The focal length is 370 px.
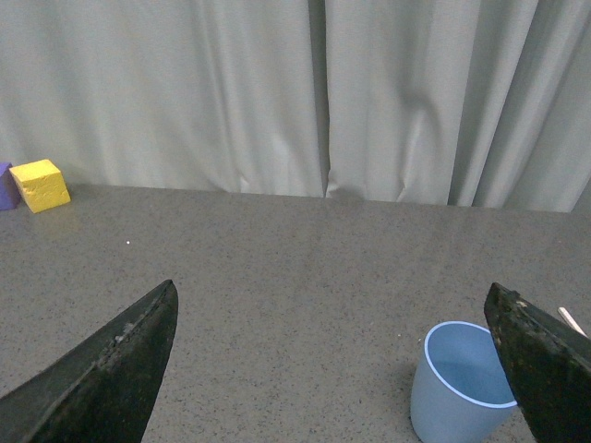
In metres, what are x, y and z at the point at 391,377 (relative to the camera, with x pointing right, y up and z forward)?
(0.102, -0.159, 0.387)

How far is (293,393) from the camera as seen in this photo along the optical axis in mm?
365

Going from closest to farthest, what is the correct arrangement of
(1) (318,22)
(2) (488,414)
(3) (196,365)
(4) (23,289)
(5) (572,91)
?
(2) (488,414) < (3) (196,365) < (4) (23,289) < (1) (318,22) < (5) (572,91)

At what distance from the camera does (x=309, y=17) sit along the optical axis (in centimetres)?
52.0

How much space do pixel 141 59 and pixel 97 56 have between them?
0.07 m

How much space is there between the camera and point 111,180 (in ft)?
2.26

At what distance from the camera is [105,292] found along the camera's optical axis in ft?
1.52

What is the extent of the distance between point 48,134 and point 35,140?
2.8 cm

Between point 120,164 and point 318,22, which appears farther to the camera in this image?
point 120,164

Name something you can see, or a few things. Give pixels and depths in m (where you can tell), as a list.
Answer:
- cup [457,382]
- yellow block [40,185]: 0.587 m

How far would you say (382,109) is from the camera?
60.6 cm

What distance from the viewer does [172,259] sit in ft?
1.72

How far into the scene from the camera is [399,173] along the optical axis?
66.7 centimetres

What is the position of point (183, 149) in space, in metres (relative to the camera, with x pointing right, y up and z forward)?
(-0.196, 0.136, 0.644)

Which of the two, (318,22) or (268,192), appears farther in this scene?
(268,192)

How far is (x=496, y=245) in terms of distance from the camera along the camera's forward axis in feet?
1.99

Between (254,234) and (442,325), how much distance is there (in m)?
0.34

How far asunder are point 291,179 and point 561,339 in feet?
2.01
